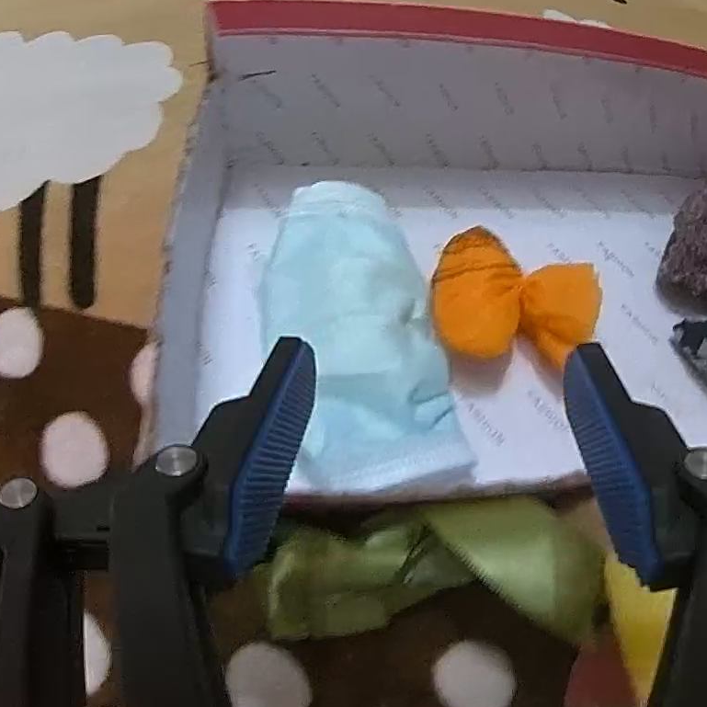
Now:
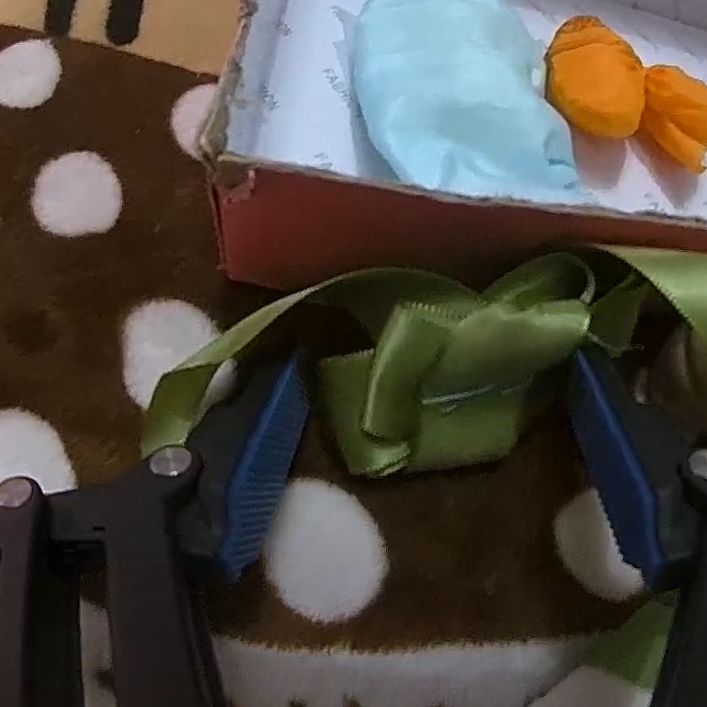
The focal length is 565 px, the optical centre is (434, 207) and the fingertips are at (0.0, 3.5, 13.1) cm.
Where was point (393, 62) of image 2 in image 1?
[288, 329]
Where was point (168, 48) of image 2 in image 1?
[120, 307]
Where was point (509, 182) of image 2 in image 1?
[377, 440]
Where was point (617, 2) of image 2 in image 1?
[524, 170]
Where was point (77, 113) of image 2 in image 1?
[61, 379]
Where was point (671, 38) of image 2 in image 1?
[579, 196]
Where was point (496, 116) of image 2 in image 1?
[366, 382]
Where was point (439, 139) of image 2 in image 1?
[326, 400]
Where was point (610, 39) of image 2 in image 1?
[486, 261]
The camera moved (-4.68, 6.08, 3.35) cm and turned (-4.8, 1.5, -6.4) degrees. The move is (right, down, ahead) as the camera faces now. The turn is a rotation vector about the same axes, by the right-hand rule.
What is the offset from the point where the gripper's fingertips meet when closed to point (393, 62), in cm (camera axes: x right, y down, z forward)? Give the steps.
Match in image 1: (288, 329)
Lens distortion: small
With the camera's turn undone = (288, 329) rotated by (4.8, -1.5, 6.4) degrees = (264, 263)
Shift in y = 263 - 62 = 201 px
Pixels from centre = 263 - 207 = 56 px
Depth = (focal length * move down - pixels from centre * move ahead) / shift = (565 * 6.08 - 56 * 3.35) / 201 = (3435.2 - 187.6) / 201 = 3247.6 / 201 = 16.2 cm
Right of the camera = (x - centre x) * depth / focal length = (393 - 434) * 16.2 / 565 = -1.2 cm
Down from the camera = (y - centre y) * depth / focal length = (62 - 207) * 16.2 / 565 = -4.2 cm
From the fingertips = (right, down, depth) - fingertips = (-1.2, -4.2, 16.2) - (0.0, 3.5, 13.1) = (-1.2, -7.7, 3.1) cm
Between the fingers? no
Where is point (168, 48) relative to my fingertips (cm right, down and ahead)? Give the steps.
Match in image 1: (120, 307)
Lens distortion: too large to triangulate
Depth ≈ 16.3 cm
Right of the camera ≈ -8.6 cm
Down from the camera ≈ -5.2 cm
From the fingertips = (right, down, depth) - fingertips = (-8.6, -5.2, 16.3) - (0.0, 3.5, 13.1) = (-8.6, -8.7, 3.2) cm
Between the fingers? no
